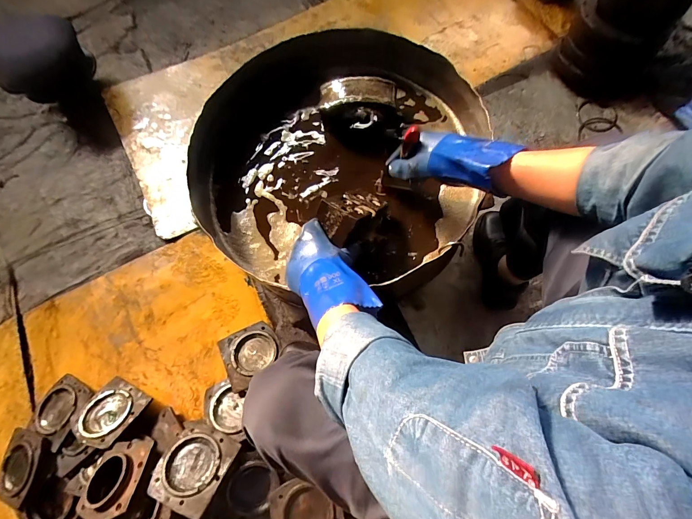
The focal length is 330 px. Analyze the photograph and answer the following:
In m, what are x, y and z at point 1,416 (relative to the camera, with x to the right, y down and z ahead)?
(-0.939, 0.429, 0.897)

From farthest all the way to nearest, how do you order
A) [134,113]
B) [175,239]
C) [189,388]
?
[134,113] > [175,239] > [189,388]

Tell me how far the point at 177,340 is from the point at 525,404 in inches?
38.00

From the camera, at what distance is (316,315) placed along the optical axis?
0.433 m

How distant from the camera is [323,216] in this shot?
1.817 feet

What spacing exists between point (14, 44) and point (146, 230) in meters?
0.671

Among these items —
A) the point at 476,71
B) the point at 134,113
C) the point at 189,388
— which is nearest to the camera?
the point at 189,388

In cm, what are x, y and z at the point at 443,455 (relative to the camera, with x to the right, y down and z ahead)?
(5.2, 10.4, 17.4)

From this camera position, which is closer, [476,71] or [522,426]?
[522,426]

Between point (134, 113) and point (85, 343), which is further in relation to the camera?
point (134, 113)

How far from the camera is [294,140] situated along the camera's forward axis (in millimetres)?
722

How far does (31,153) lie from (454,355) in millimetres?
1599

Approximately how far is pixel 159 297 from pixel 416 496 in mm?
976

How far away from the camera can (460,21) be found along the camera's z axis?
1.331m

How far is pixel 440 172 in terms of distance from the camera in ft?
1.730

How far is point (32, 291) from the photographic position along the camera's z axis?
3.291ft

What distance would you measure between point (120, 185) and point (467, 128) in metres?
1.096

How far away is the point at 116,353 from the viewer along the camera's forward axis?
0.925m

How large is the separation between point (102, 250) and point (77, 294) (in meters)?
0.147

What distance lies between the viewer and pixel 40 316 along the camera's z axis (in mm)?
975

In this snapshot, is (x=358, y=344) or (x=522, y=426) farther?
(x=358, y=344)

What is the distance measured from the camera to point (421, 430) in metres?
0.195

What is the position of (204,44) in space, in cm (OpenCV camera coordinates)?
(-53.9, -82.1, 125.1)
